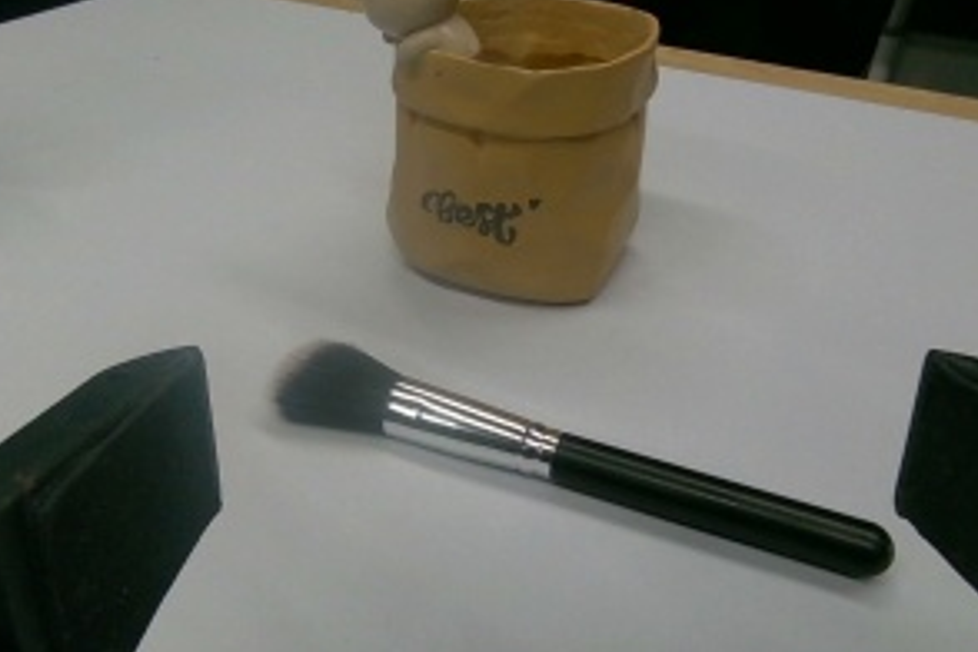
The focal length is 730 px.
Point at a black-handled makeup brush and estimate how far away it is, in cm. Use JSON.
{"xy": [570, 454], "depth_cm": 16.9}
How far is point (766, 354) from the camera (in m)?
0.213
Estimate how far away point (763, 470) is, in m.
0.179
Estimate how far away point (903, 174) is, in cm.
29.9
